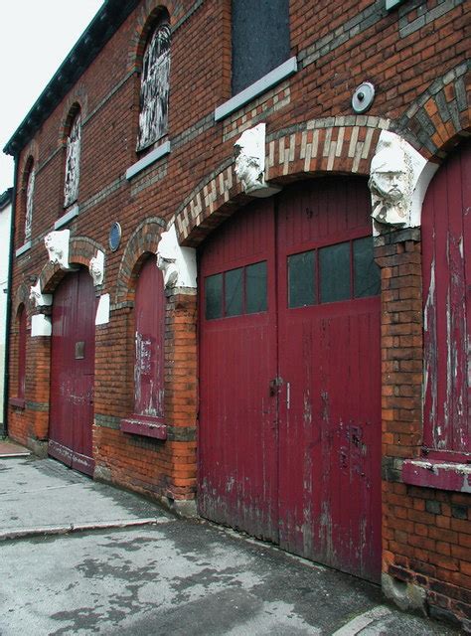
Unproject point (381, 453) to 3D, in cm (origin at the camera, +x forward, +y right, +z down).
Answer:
(420, 106, 98)

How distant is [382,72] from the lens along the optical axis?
4156 mm

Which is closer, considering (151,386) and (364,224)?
(364,224)

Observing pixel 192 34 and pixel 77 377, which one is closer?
pixel 192 34

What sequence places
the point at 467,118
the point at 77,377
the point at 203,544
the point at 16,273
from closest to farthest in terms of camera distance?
the point at 467,118 → the point at 203,544 → the point at 77,377 → the point at 16,273

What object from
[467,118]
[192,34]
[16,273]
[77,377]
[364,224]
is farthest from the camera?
[16,273]

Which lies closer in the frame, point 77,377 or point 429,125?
point 429,125

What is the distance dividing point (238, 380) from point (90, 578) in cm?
221

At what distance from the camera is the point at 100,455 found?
26.6 feet

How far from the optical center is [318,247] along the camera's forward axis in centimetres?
490

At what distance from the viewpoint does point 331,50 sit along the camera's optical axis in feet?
15.1

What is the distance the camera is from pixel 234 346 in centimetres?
586

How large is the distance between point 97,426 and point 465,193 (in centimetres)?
617

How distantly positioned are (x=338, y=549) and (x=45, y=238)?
7.71 metres

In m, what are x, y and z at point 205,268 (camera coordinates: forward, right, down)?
(6.46, -0.34, -0.55)

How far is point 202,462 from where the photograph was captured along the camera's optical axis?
20.5ft

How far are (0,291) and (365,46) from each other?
473 inches

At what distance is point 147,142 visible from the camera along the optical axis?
7.62 meters

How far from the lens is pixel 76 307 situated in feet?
32.4

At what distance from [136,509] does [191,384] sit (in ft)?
5.06

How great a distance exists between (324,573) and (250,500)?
1179 mm

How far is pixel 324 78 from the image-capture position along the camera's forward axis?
183 inches

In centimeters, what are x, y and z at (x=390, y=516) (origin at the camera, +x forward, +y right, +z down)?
(384, 102, 131)
